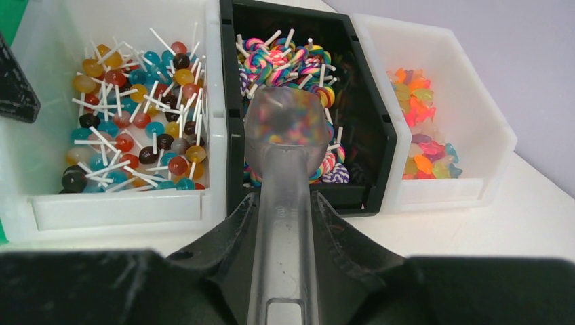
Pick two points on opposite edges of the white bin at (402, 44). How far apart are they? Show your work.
True size ≈ 19.0 cm
Edge pixels: (425, 26), (454, 207)
Size in pixels = √((454 - 425)² + (207 - 26)²) = 183 px
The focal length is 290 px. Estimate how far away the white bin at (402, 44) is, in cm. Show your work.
Distance = focal length · true size / size in pixels = 290 · 19.0 / 183 = 30.1 cm
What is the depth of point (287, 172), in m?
0.152
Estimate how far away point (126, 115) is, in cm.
23.5
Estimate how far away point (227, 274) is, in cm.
6.1
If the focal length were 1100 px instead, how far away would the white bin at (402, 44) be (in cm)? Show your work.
Distance = focal length · true size / size in pixels = 1100 · 19.0 / 183 = 114.2 cm
